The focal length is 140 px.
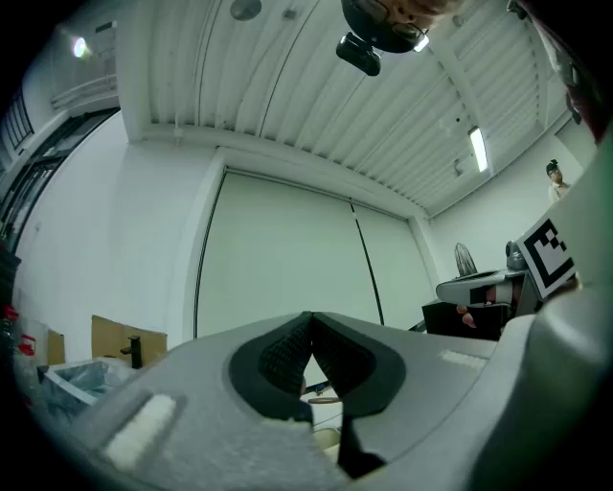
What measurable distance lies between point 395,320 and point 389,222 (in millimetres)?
1682

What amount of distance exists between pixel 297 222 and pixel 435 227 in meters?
3.631

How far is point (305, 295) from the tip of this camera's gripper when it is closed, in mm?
1156

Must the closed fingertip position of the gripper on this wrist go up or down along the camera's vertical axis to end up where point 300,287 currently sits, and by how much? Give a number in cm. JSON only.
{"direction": "down", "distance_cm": 32.1}

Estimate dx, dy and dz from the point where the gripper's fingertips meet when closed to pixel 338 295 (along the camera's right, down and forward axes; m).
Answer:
(0.291, 0.448, 1.219)

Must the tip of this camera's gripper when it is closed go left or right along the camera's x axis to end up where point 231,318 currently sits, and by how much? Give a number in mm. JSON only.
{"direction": "left", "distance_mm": 551}

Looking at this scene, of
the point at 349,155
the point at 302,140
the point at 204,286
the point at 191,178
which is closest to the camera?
the point at 204,286

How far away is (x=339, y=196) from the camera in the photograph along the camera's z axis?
6.611 feet

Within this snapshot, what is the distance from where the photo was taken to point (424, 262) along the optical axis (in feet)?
7.954

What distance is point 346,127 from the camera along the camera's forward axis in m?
1.419

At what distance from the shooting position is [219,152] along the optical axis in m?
1.213

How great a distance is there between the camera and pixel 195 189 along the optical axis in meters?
0.993

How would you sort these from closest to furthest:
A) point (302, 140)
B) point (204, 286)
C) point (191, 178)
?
point (204, 286) → point (191, 178) → point (302, 140)

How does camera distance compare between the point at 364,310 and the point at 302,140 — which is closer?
the point at 364,310

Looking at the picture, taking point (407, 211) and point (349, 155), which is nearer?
point (349, 155)

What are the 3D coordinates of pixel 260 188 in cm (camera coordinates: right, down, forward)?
(-52.5, -61.4, 149.6)

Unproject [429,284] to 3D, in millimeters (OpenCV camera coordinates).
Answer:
(2340, 778, 2233)

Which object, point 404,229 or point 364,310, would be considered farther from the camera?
point 404,229

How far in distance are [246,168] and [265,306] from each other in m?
1.470

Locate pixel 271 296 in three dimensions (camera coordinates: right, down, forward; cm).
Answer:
(-28.4, 41.8, 108.1)

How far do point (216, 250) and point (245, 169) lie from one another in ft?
3.336

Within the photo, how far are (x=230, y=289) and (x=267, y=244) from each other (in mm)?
492

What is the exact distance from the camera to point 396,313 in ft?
5.057

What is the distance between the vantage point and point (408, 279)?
1.949 meters

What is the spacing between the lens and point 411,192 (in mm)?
2502

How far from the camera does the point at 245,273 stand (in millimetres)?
1074

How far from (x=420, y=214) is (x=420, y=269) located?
1.419m
